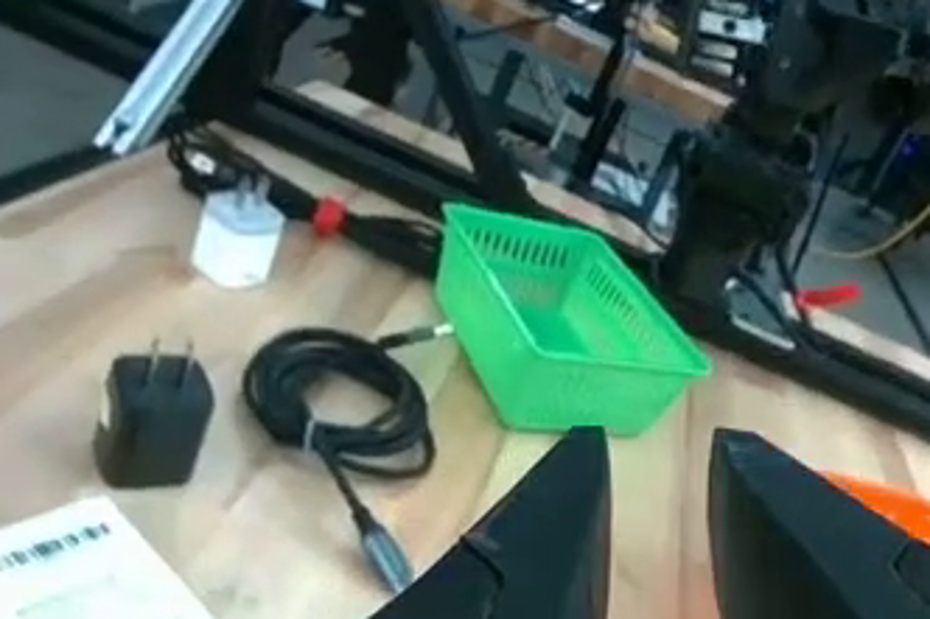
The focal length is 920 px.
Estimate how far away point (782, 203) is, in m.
0.62
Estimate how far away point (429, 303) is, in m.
0.54
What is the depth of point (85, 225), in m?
0.46
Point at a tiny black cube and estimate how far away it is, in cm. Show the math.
Location: (155, 393)
Edges: (154, 357), (154, 485)
Apparent size = 485 - 357 = 128 px
Real size: about 4.7 cm
Depth = focal length * real size / apparent size = 920 * 4.7 / 128 = 33.8 cm
